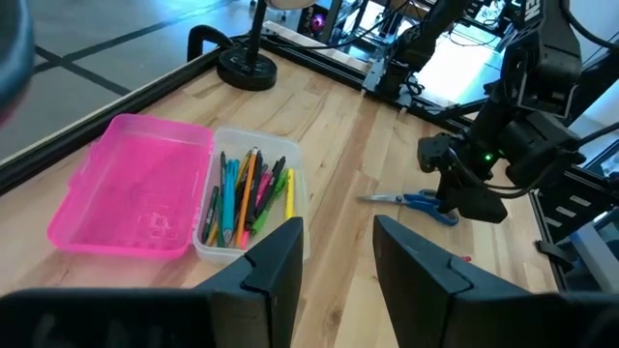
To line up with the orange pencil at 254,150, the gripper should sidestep left.
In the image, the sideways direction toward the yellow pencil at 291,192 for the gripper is left.
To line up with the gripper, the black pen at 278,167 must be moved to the right in this image.
